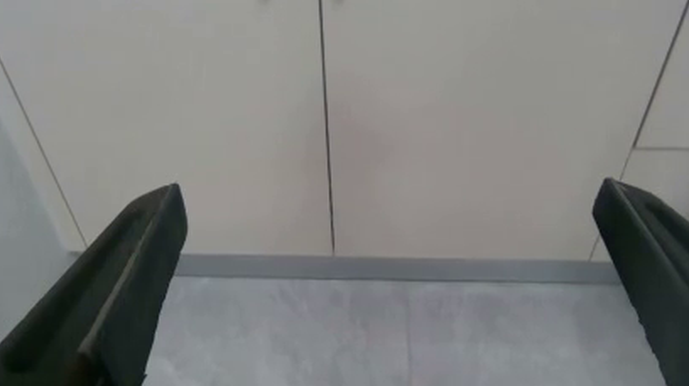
which one is more distant the surface at (x=227, y=294) or the surface at (x=242, y=211)
Of the two, the surface at (x=227, y=294) and the surface at (x=242, y=211), the farther is the surface at (x=227, y=294).
which one is more distant the surface at (x=53, y=204) or the surface at (x=134, y=39)
Of the two, the surface at (x=53, y=204) and the surface at (x=134, y=39), the farther is the surface at (x=53, y=204).
which one is more distant the surface at (x=575, y=88) or the surface at (x=433, y=359)
Of the two, the surface at (x=575, y=88) and the surface at (x=433, y=359), the farther is the surface at (x=433, y=359).
The surface at (x=53, y=204) from the surface at (x=134, y=39), distance? Roughly is fine.
The direct distance between the surface at (x=53, y=204) and the surface at (x=134, y=39) works out to 31 centimeters.
